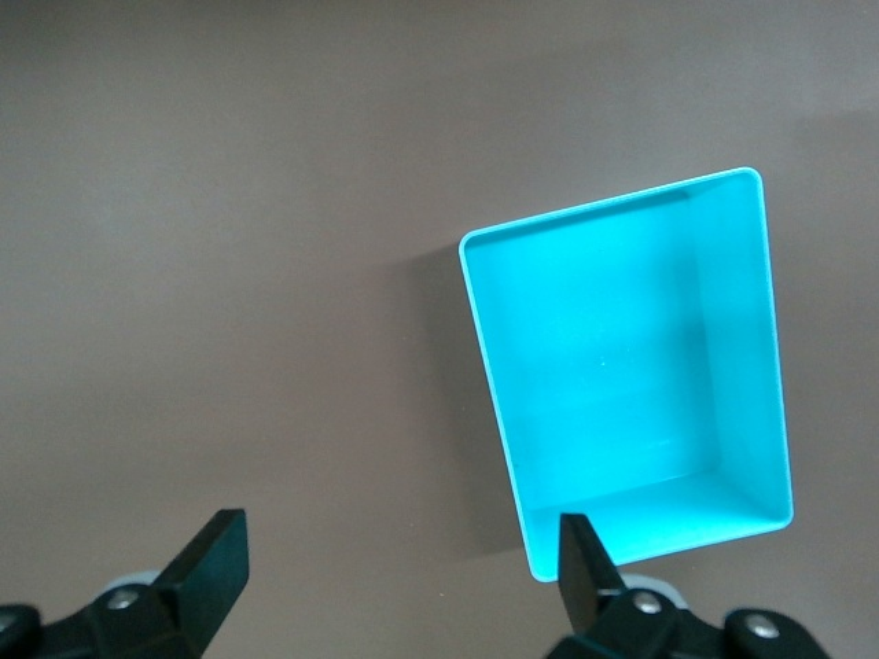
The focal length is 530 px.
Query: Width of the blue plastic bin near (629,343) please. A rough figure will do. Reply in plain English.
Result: The true width of the blue plastic bin near (629,343) is 257 mm.
